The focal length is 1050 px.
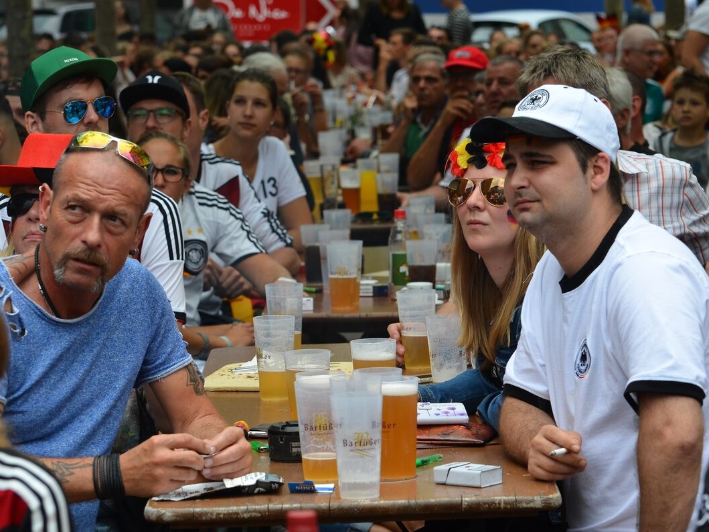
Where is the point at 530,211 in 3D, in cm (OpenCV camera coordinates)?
(49, -15, 290)

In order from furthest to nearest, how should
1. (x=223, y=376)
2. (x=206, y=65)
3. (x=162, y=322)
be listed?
1. (x=206, y=65)
2. (x=223, y=376)
3. (x=162, y=322)

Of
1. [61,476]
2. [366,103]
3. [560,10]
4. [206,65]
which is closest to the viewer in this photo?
[61,476]

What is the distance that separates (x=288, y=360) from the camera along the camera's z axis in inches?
138

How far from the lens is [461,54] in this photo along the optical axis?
29.3ft

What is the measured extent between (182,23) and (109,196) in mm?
18057

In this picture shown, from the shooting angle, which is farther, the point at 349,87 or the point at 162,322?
the point at 349,87

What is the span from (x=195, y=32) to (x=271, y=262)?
10876mm

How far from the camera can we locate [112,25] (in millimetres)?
14724

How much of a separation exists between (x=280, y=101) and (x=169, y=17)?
711 inches

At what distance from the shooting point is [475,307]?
153 inches

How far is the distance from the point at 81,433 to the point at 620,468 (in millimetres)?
1561

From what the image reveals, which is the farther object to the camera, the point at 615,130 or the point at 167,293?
the point at 167,293

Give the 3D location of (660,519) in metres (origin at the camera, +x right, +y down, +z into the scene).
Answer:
(0.76, 0.63, 2.59)

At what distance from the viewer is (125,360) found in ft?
10.7

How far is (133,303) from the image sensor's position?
3.30m

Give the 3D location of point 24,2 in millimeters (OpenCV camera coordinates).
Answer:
(-3724, -2973, 11901)

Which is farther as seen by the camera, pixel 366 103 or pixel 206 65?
pixel 366 103

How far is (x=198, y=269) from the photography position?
582 cm

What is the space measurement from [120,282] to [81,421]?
45 cm

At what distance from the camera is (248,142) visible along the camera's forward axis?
7575 mm

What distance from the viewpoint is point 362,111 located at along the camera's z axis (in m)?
13.5

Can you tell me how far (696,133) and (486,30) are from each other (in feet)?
50.7
